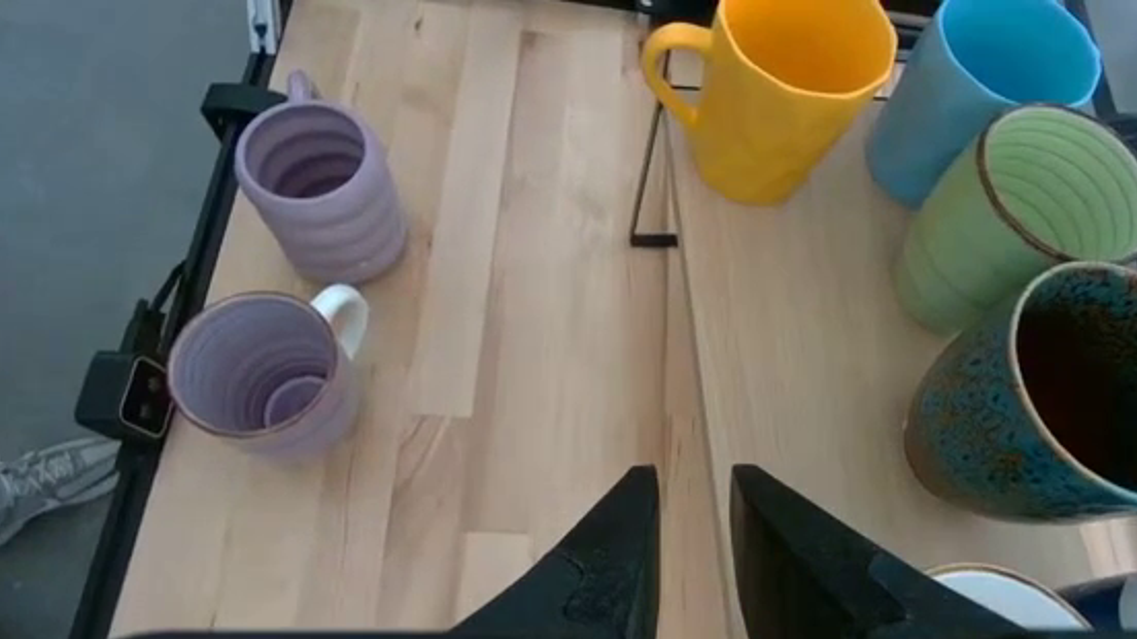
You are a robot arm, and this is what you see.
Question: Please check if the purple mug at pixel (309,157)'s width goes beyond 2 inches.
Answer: yes

